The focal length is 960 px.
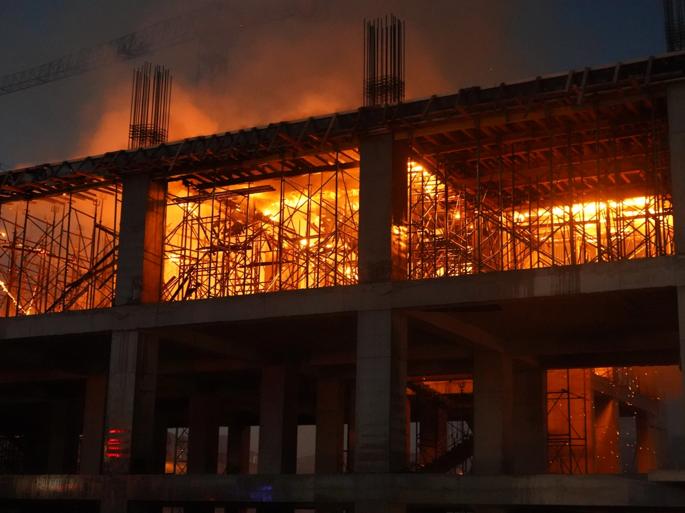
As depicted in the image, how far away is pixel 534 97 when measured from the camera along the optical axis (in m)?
25.5

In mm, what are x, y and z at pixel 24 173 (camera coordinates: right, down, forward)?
(-11120, -2903, 33757)

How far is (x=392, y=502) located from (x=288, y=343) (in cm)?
914

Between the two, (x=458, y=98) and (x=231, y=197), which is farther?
(x=231, y=197)

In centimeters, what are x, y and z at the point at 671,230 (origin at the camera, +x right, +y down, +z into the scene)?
(1110, -89, 3237)

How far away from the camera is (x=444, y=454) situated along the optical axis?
39.4 metres

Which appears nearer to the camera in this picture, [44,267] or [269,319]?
[269,319]

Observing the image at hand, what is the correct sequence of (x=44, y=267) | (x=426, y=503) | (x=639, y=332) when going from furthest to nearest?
(x=44, y=267), (x=639, y=332), (x=426, y=503)

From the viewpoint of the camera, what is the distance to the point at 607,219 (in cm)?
2722

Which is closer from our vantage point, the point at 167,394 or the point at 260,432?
the point at 260,432

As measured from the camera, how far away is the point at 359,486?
2512 centimetres

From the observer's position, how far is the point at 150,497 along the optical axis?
91.9 feet

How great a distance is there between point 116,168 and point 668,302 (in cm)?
1756

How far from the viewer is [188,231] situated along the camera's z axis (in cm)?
4729

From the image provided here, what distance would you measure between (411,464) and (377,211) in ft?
39.7

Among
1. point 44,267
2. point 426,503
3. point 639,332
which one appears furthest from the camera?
point 44,267

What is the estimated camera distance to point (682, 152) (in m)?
23.5

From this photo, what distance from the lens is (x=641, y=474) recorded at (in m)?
22.1

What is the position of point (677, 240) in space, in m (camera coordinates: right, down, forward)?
(8.04, -0.38, 23.02)

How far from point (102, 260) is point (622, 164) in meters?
17.3

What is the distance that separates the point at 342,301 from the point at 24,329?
444 inches

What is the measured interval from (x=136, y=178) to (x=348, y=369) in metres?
10.6

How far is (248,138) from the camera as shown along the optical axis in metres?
29.7
